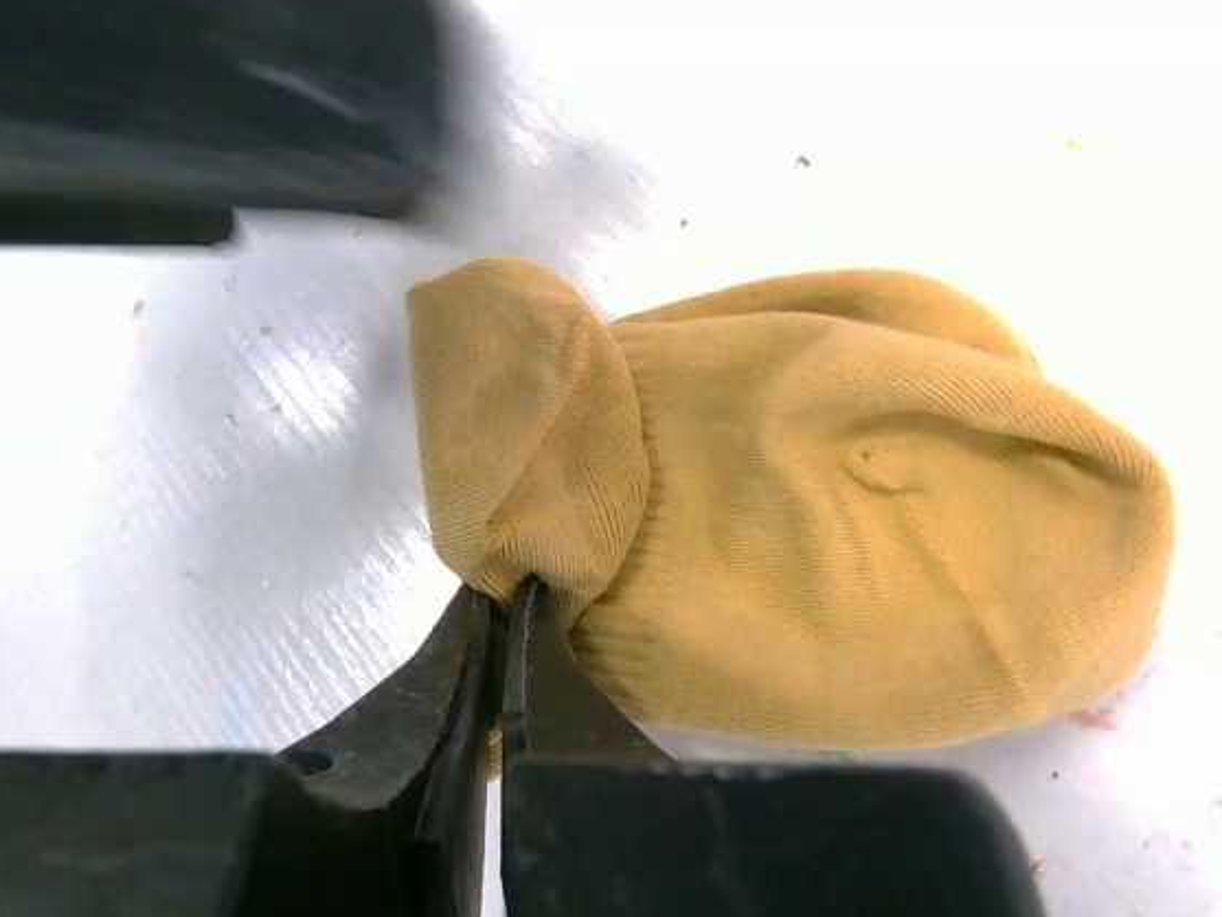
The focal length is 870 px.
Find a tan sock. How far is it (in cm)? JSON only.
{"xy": [847, 503], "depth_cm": 12.7}
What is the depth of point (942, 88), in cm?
14.7
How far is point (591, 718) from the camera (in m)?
0.089
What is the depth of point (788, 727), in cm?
12.6
